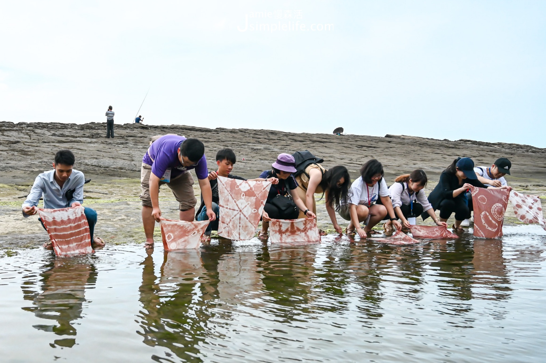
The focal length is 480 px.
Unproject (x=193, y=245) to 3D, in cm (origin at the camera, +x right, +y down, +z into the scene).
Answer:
(-86, 69, 523)

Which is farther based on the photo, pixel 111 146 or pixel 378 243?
pixel 111 146

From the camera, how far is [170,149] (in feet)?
15.7

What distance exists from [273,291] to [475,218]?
4175 mm

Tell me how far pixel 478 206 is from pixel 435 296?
362cm

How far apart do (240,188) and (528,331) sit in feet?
12.3

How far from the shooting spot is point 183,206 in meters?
5.55

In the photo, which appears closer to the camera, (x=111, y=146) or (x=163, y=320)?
(x=163, y=320)

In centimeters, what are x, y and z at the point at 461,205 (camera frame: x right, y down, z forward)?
(271, 35, 693)

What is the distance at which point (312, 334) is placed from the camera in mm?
2568

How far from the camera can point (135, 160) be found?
18188mm

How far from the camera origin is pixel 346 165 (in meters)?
19.7

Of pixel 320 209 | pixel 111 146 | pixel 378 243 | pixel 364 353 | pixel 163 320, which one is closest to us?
pixel 364 353

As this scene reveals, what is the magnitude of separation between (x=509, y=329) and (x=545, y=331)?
0.19 meters

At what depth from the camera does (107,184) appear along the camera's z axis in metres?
12.8

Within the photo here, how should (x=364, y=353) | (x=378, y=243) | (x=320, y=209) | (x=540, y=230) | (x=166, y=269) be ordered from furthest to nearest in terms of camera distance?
(x=320, y=209) > (x=540, y=230) > (x=378, y=243) > (x=166, y=269) > (x=364, y=353)

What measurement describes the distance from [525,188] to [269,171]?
40.5 ft

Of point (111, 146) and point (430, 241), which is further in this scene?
point (111, 146)

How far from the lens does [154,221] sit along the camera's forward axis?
540cm

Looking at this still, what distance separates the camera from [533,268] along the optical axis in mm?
4402

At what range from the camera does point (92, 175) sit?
14.9 m

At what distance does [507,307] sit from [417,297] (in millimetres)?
558

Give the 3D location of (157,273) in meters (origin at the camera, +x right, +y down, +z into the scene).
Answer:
(-0.95, 0.76, 4.00)
